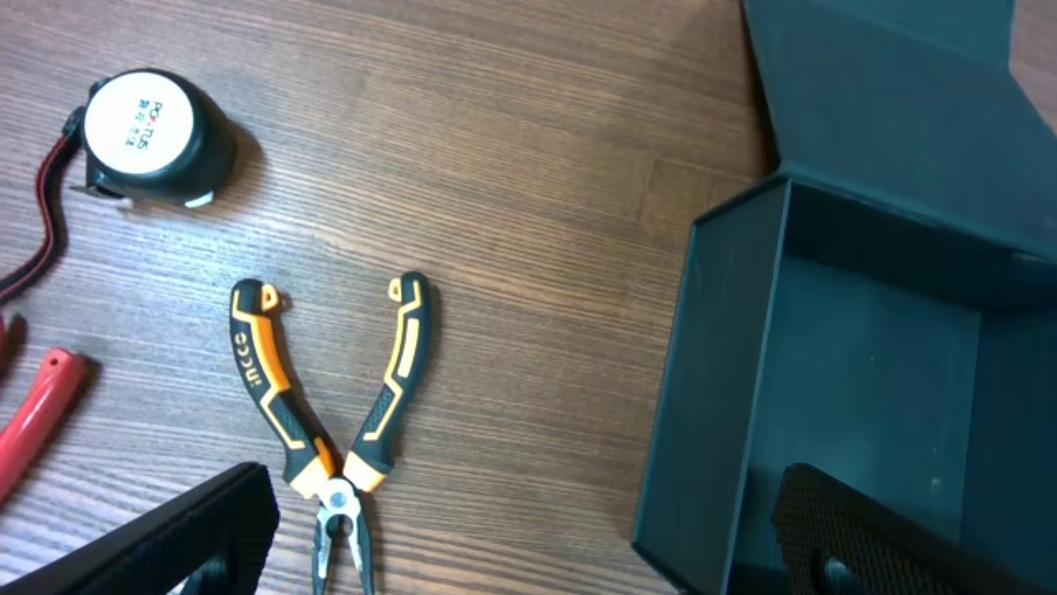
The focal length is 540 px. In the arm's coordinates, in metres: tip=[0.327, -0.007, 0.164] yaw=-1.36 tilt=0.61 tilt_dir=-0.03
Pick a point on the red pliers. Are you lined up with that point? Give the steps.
Red pliers: pixel (63, 366)
Where the gripper would land if it went straight down: (468, 413)
Offset right in the picture ≈ -0.175 m
Offset up in the picture ≈ 0.021 m
Picture right, in the arm's axes = (cos(yaw), sin(yaw)) = (cos(-1.36), sin(-1.36)) = (0.209, -0.978)
Picture up, in the arm's axes = (-sin(yaw), cos(yaw)) = (0.978, 0.209)
Move = offset right × picture right + offset up × picture up = -0.175 × (0.209, -0.978) + 0.021 × (0.978, 0.209) = (-0.016, 0.176) m
Target = tip + move = (0.327, -0.007) + (-0.016, 0.176) = (0.311, 0.169) m
Length of the move = √((-0.016)² + 0.176²) = 0.177 m
Lined up (within 0.02 m)? 0.177 ≥ 0.02, so no
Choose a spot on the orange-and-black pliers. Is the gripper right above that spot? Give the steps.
Orange-and-black pliers: pixel (314, 476)
Where the gripper would land if it went straight down: (468, 413)
Offset right in the picture ≈ -0.068 m
Offset up in the picture ≈ -0.026 m
Picture right, in the arm's axes = (cos(yaw), sin(yaw)) = (cos(-1.36), sin(-1.36)) = (0.209, -0.978)
Picture up, in the arm's axes = (-sin(yaw), cos(yaw)) = (0.978, 0.209)
Move = offset right × picture right + offset up × picture up = -0.068 × (0.209, -0.978) + (-0.026) × (0.978, 0.209) = (-0.040, 0.061) m
Target = tip + move = (0.327, -0.007) + (-0.040, 0.061) = (0.287, 0.054) m
Length of the move = √((-0.040)² + 0.061²) = 0.073 m
Lined up (within 0.02 m)? 0.073 ≥ 0.02, so no
